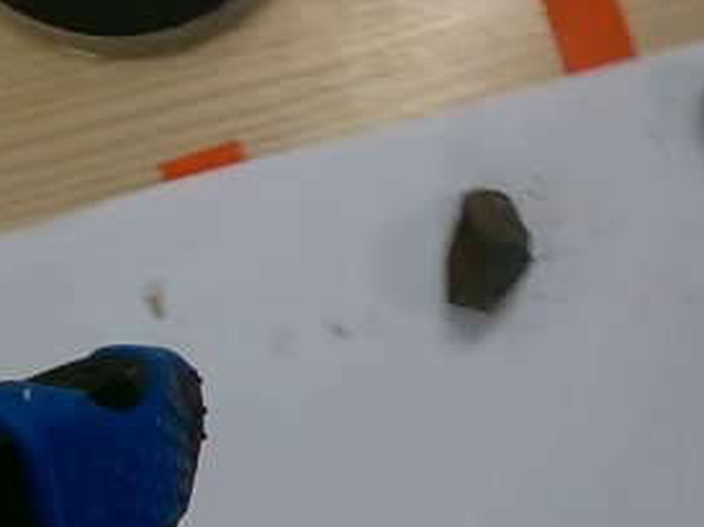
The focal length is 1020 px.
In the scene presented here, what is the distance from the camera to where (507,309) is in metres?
0.245

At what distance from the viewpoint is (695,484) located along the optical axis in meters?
0.239

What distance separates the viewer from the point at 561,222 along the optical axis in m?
0.250

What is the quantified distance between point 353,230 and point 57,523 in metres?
0.160

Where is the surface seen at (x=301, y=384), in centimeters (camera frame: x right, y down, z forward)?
(-1.1, 2.9, 24.0)

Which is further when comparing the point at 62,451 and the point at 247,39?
the point at 247,39

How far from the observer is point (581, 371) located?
0.243 metres

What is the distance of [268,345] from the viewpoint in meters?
0.242

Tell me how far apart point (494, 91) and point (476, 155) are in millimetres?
17

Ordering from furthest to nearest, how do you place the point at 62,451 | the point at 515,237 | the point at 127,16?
the point at 127,16
the point at 515,237
the point at 62,451

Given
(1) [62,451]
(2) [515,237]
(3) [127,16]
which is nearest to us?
(1) [62,451]

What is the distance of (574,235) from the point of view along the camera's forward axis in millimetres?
249

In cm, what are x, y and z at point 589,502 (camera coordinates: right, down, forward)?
(5.8, 5.8, 23.7)

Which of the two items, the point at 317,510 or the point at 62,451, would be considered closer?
the point at 62,451

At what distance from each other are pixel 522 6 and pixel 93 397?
19.0cm

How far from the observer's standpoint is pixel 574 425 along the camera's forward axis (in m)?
0.240

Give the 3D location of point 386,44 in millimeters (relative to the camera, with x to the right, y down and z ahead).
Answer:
(9, -53, 257)

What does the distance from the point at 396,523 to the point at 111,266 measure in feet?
0.293

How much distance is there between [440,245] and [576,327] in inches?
1.54

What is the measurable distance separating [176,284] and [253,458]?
45 mm

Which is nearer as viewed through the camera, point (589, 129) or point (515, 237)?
point (515, 237)

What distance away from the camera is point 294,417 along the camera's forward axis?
0.239m

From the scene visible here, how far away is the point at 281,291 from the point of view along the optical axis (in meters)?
0.244
